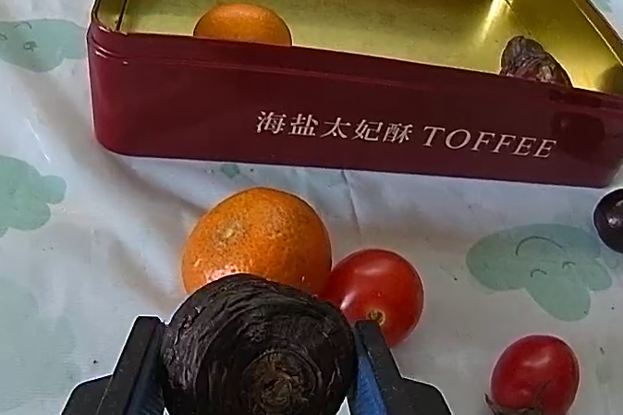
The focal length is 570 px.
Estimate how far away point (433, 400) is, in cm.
8.9
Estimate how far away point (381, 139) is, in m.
0.20
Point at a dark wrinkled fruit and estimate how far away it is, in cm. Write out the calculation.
Position in the image: (253, 359)
Edge pixels: (161, 345), (343, 400)
Size in pixels = √((343 − 161)² + (400 − 345)²) = 190 px
Actual size ≈ 3.7 cm
Depth = focal length × actual size ÷ size in pixels = 570 × 3.7 ÷ 190 = 11.1 cm
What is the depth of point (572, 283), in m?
0.19
